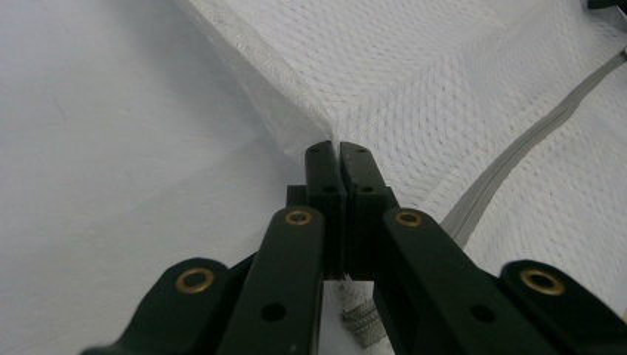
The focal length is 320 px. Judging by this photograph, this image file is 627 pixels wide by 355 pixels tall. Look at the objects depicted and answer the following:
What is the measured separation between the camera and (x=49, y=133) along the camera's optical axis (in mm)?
108

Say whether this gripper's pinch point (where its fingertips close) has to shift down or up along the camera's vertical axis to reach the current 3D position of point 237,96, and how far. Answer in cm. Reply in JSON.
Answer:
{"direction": "up", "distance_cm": 2.9}

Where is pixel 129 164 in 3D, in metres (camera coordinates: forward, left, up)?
(0.113, 0.065, 0.005)

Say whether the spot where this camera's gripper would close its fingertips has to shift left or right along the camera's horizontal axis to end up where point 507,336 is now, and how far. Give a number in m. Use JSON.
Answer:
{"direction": "right", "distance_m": 0.024}

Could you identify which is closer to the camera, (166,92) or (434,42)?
(166,92)

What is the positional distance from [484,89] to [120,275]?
8.31 inches

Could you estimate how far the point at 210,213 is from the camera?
0.384 ft

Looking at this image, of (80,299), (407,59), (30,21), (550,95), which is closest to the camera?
(80,299)

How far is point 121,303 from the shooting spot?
0.322 feet

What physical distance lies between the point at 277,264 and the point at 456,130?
14.7 cm

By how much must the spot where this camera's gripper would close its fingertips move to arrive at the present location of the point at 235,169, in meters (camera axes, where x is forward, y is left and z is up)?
(0.018, 0.035, -0.001)

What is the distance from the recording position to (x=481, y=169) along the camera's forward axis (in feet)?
0.565

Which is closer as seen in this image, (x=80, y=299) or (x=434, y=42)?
(x=80, y=299)

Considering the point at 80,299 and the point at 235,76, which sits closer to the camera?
the point at 80,299

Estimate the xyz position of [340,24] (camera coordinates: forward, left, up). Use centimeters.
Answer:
(17.5, -1.5, 8.4)

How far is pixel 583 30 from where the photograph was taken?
0.286m

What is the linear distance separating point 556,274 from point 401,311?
31 mm

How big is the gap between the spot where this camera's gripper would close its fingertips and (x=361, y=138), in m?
0.048

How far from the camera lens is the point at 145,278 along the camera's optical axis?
10.3 centimetres

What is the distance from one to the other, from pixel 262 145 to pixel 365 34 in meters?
0.098

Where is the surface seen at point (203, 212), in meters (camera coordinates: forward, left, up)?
(0.116, 0.040, -0.012)

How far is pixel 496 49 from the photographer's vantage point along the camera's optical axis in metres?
0.221

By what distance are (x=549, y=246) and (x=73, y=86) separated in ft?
0.765

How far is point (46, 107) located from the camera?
111 millimetres

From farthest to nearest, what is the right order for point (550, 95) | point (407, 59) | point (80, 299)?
1. point (550, 95)
2. point (407, 59)
3. point (80, 299)

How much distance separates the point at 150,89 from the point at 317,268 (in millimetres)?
105

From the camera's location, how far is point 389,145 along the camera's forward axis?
0.507ft
